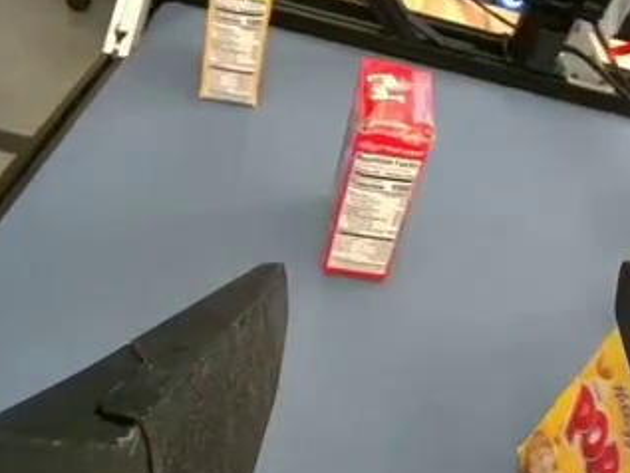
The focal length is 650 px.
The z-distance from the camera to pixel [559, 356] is 0.407 m.
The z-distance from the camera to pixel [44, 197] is 0.435 m.
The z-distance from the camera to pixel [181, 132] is 0.503 m.
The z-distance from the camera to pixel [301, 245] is 0.442 m.
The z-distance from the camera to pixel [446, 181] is 0.514 m.
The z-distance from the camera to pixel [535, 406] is 0.380 m.
